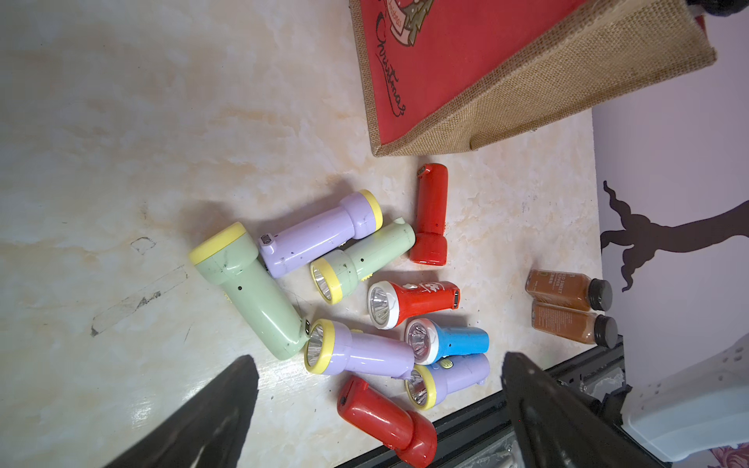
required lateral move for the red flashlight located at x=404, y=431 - Right.
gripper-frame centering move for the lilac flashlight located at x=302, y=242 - Left by 69mm; down by 35mm.
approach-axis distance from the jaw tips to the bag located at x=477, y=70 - 164mm.
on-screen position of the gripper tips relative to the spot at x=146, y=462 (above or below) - Above.
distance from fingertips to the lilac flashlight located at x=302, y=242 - 166mm.
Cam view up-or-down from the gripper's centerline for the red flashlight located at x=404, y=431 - Down.
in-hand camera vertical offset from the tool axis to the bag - Up by 96mm.
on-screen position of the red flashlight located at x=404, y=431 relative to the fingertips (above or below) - Below.
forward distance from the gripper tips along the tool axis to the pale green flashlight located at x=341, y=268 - 144mm.
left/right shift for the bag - Right by 75mm.
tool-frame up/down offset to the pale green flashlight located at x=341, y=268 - Down by 60mm.
